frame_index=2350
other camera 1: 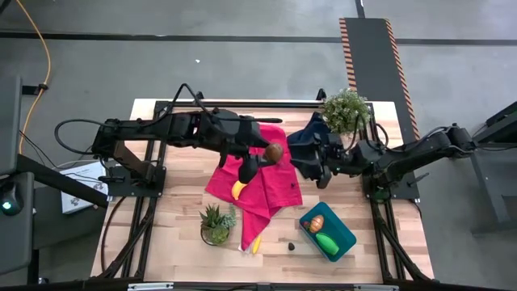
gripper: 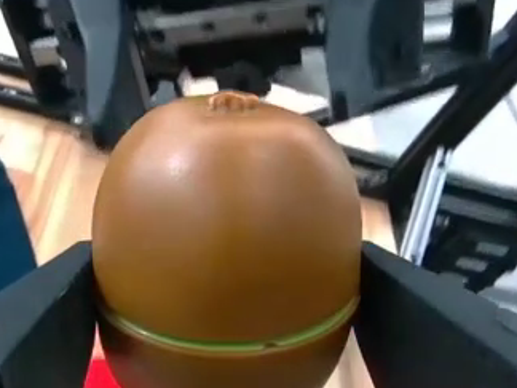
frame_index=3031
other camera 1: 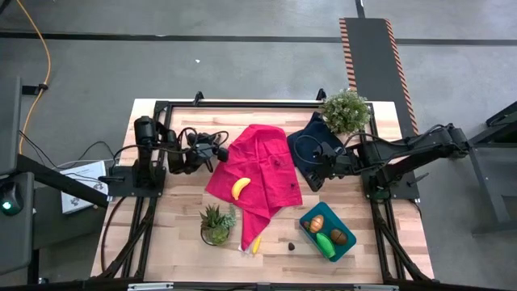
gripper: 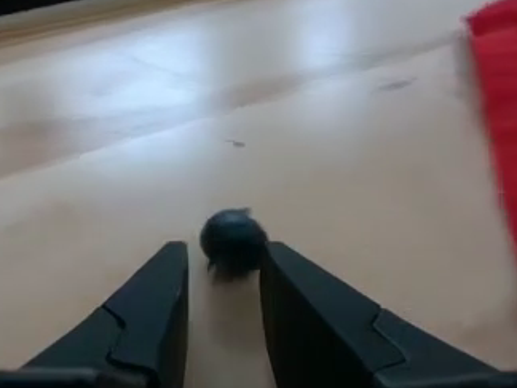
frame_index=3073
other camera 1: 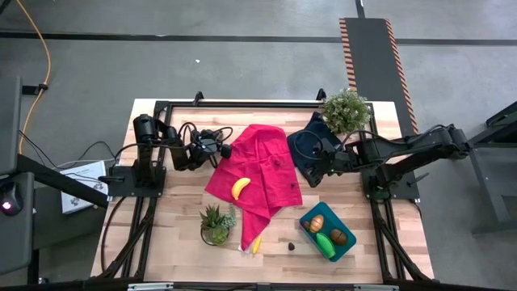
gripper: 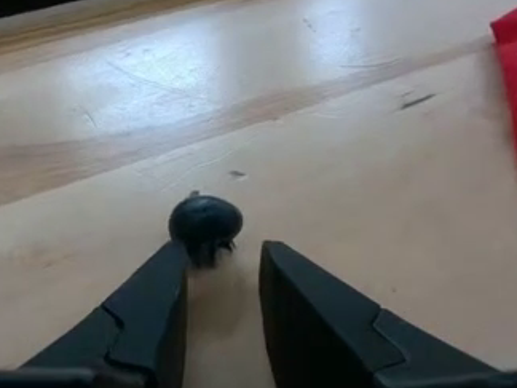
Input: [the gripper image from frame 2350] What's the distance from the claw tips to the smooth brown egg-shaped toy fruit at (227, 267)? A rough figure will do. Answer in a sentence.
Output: The straight-line distance between the gripper tips and the smooth brown egg-shaped toy fruit at (227, 267) is 3 cm.
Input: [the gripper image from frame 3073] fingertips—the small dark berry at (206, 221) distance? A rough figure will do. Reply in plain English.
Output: Distance from the fingertips to the small dark berry at (206, 221): 1 cm.
